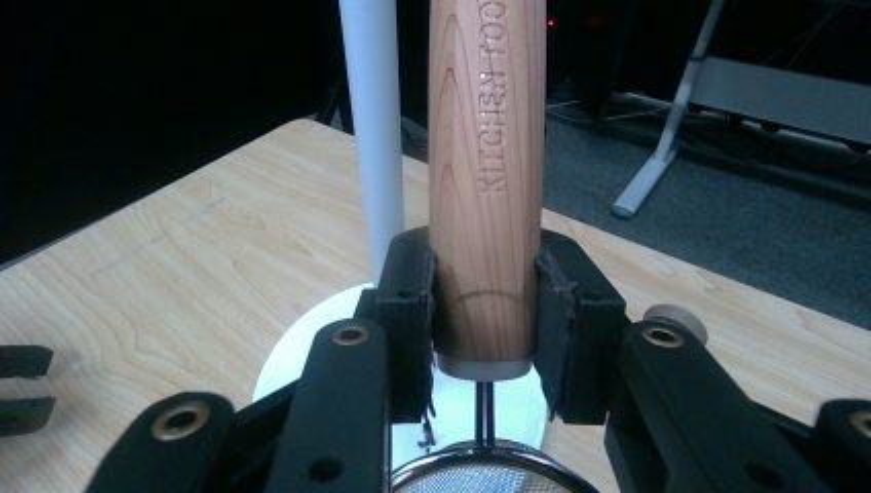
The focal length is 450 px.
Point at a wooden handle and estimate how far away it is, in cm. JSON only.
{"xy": [485, 31], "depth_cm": 8.6}
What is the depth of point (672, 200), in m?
1.464
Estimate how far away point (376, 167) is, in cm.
18.9
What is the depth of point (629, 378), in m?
0.069
